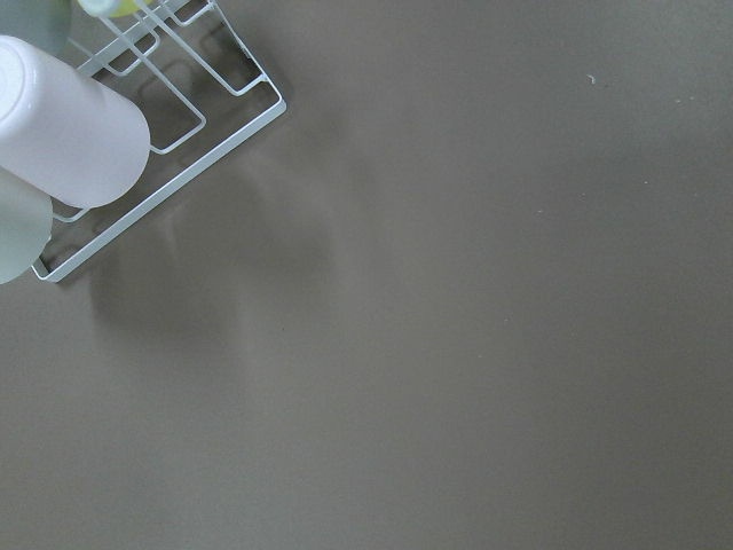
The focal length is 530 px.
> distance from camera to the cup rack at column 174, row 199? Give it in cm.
41.3 cm
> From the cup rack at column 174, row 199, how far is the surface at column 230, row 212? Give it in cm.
4.7 cm
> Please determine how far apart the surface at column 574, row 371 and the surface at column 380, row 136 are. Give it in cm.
21.6 cm
